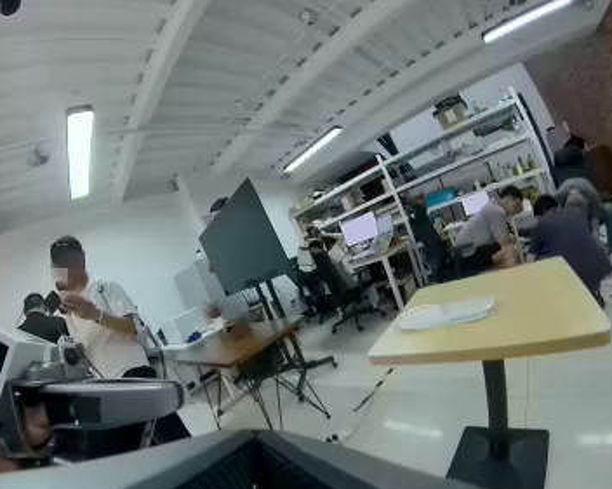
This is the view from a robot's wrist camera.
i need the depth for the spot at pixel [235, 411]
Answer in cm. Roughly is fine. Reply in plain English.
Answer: The spot at pixel [235, 411] sits 197 centimeters from the camera.
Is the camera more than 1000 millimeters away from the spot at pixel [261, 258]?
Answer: yes
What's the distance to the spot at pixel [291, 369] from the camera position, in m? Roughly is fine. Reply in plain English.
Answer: The z-distance from the camera to the spot at pixel [291, 369] is 2.48 meters.
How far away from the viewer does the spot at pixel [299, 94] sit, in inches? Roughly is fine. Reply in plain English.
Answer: In camera coordinates, the spot at pixel [299, 94] has a depth of 111 inches.
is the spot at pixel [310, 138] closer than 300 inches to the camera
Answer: yes
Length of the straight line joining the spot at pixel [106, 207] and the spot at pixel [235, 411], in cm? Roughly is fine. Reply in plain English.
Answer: The distance from the spot at pixel [106, 207] to the spot at pixel [235, 411] is 285 centimeters.
